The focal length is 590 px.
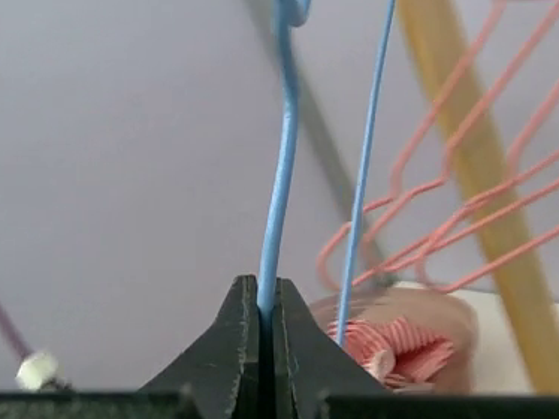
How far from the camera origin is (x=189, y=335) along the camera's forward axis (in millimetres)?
952

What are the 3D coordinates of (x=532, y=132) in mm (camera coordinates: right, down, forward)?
(321, -97, 742)

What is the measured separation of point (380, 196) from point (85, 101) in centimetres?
52.4

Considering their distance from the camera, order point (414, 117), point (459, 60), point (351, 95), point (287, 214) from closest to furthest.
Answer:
point (459, 60) → point (414, 117) → point (351, 95) → point (287, 214)

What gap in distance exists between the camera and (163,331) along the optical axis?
0.929 m

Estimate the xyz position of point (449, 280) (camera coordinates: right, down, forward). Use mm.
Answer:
(298, 125, 1031)

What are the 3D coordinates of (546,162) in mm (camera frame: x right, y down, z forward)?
(340, -60, 747)

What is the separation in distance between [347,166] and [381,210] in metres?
0.101

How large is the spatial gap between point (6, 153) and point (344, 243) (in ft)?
2.016

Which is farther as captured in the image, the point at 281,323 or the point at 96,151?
the point at 96,151

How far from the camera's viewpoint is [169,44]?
92.5cm

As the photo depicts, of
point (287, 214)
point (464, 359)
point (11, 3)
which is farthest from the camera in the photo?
point (287, 214)

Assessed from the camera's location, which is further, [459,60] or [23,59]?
[23,59]

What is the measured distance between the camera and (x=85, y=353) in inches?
33.98

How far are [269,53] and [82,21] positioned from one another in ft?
1.052

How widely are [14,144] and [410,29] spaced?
59.3 centimetres

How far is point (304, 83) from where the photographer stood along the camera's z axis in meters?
1.041

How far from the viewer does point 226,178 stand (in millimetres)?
986

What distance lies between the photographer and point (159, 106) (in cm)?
91.9

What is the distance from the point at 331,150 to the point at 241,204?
20.3 cm

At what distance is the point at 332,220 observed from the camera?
110.6 cm

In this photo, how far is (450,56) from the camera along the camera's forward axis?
45.0cm

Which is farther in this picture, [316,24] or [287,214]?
[287,214]
